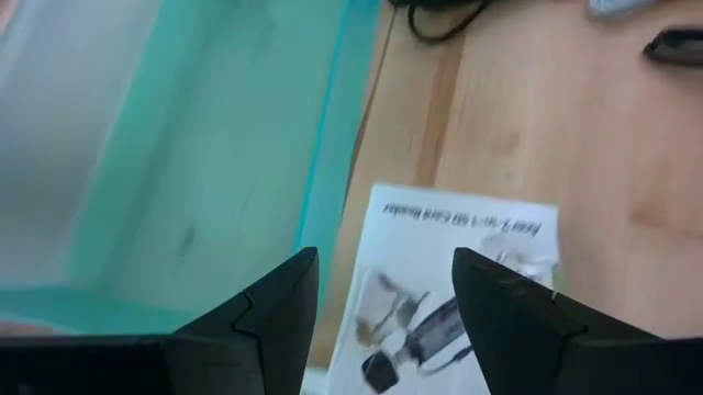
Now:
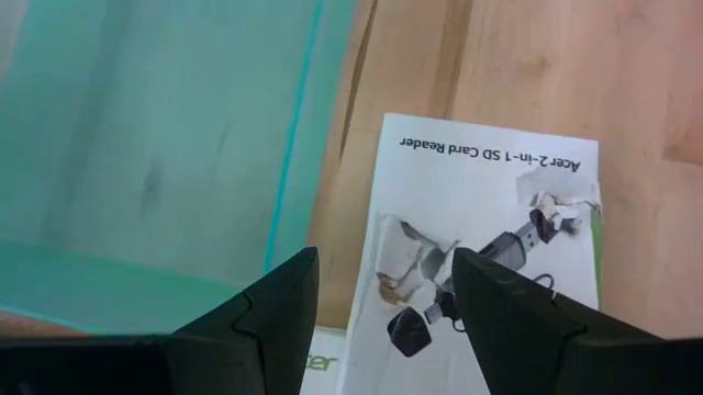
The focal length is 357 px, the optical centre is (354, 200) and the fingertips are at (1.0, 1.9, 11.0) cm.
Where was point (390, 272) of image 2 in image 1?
[368, 318]
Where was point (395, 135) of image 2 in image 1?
[381, 201]
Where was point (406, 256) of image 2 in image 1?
[384, 305]
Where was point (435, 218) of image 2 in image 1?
[410, 274]
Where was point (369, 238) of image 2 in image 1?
[353, 288]
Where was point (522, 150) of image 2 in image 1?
[488, 214]
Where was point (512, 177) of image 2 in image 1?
[478, 237]
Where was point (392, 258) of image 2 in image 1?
[371, 306]
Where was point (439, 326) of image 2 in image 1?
[407, 368]
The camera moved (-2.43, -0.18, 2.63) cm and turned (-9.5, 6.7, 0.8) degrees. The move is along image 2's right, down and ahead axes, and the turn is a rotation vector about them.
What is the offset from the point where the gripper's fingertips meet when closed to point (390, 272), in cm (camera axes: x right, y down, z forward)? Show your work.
Match in image 1: (368, 318)
Lens distortion: small
Corrected for the turn = (368, 318) rotated by (9.5, -6.7, -0.8) degrees = (328, 255)
Parallax in x = 328 - 390 = -62 px
Pixels from centre = 328 - 354 = -26 px
Depth = (focal length * move right - pixels from centre * move ahead) / parallax = (357 * (-2.43) - (-26) * 2.63) / (-62) = (-867.51 - (-68.38)) / (-62) = -799.13 / (-62) = 12.9 cm
Right of the camera = (x - centre x) * depth / focal length = (390 - 354) * 12.9 / 357 = 1.3 cm
Down from the camera = (y - centre y) * depth / focal length = (272 - 200) * 12.9 / 357 = 2.6 cm
Offset = (right, down, depth) - fingertips = (1.3, 2.6, 12.9) - (1.0, 1.9, 11.0) = (0.3, 0.7, 1.9) cm
Between the fingers? no
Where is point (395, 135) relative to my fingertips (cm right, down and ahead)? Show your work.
Match in image 1: (381, 201)
Lens distortion: small
Corrected for the turn = (381, 201) rotated by (9.5, -6.7, -0.8) degrees = (339, 141)
Parallax in x = 339 - 395 = -56 px
Pixels from centre = 339 - 354 = -15 px
Depth = (focal length * move right - pixels from centre * move ahead) / parallax = (357 * (-2.43) - (-15) * 2.63) / (-56) = (-867.51 - (-39.45)) / (-56) = -828.06 / (-56) = 14.8 cm
Right of the camera = (x - centre x) * depth / focal length = (395 - 354) * 14.8 / 357 = 1.7 cm
Down from the camera = (y - centre y) * depth / focal length = (135 - 200) * 14.8 / 357 = -2.7 cm
Offset = (right, down, depth) - fingertips = (1.7, -2.7, 14.8) - (1.0, 1.9, 11.0) = (0.7, -4.6, 3.8) cm
Between the fingers? no
